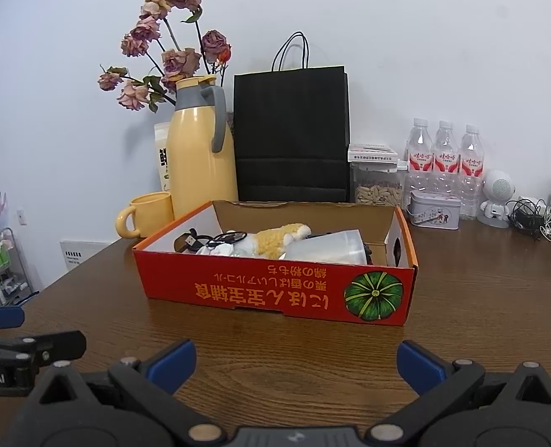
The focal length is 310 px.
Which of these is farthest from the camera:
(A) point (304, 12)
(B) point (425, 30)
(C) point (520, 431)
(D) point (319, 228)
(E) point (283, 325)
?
(A) point (304, 12)

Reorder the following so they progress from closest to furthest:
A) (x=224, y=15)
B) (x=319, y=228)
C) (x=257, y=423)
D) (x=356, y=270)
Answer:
1. (x=257, y=423)
2. (x=356, y=270)
3. (x=319, y=228)
4. (x=224, y=15)

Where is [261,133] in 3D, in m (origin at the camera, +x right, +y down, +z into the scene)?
(-0.032, -0.200, 0.666)

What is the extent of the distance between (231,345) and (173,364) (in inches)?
7.77

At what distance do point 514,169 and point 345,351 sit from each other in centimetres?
67.4

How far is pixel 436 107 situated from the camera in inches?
24.52

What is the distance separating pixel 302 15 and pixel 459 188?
1.849 feet

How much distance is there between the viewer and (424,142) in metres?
0.63

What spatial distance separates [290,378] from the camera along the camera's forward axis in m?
0.24

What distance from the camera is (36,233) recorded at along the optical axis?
1.24m

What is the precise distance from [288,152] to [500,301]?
49.7cm

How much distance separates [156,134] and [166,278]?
17.40 inches

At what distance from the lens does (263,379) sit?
0.24m

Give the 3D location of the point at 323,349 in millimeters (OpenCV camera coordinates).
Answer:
(44, 117, 271)

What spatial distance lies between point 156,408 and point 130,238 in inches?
23.56

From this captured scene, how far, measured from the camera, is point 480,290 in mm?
343

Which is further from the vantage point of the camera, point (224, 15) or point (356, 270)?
point (224, 15)

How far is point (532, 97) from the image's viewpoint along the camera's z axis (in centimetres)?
52.0

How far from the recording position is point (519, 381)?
0.06 meters

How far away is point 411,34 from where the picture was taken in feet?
1.92

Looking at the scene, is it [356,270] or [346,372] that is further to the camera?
[356,270]

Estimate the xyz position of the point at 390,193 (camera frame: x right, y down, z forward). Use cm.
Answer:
(23.0, -6.6, 59.5)

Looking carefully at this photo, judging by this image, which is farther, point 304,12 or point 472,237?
point 304,12
